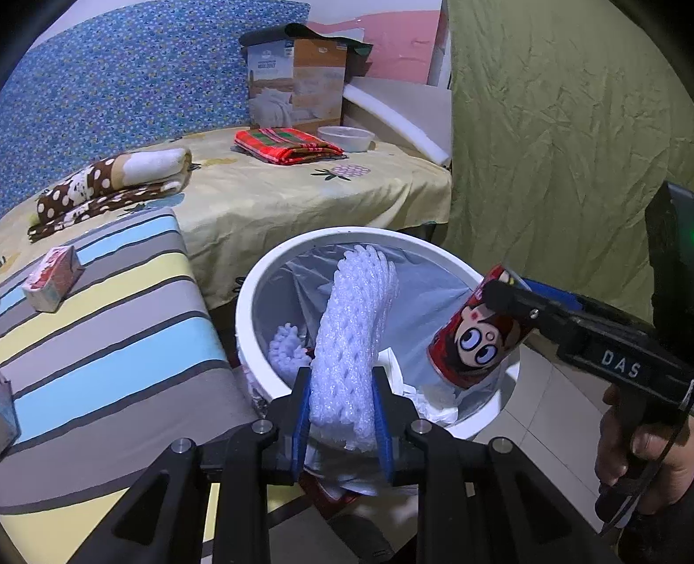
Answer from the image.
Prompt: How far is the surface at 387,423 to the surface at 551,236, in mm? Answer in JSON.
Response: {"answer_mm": 972}

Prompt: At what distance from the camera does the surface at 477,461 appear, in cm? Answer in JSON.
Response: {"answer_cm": 5.8}

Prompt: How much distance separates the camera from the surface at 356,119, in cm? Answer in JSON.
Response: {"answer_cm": 113.3}

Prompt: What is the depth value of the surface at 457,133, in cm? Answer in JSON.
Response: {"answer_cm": 79.1}

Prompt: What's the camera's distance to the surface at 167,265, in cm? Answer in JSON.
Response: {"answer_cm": 22.4}

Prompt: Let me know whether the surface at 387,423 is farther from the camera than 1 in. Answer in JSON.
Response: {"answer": true}

